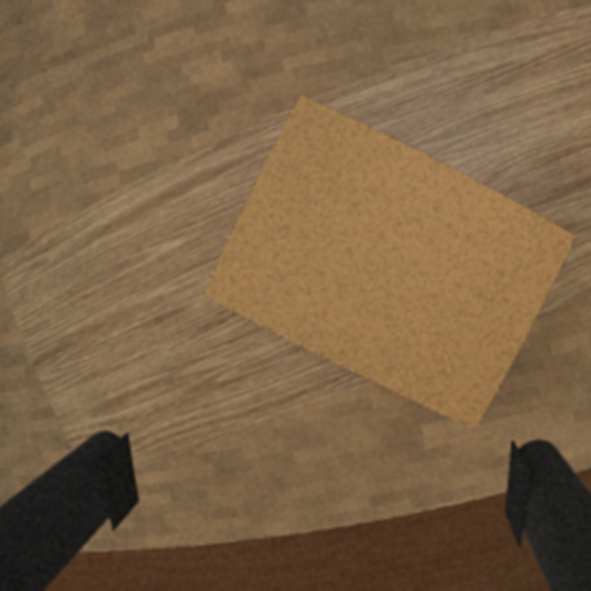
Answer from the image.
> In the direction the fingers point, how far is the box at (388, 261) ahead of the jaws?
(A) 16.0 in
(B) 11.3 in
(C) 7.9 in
C
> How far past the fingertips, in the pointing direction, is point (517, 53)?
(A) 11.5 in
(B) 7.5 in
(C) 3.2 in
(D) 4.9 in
A
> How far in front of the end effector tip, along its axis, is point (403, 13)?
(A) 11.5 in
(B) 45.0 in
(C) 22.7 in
A
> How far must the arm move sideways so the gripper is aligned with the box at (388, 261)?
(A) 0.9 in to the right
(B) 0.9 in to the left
A
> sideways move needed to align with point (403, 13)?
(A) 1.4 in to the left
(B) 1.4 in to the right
B
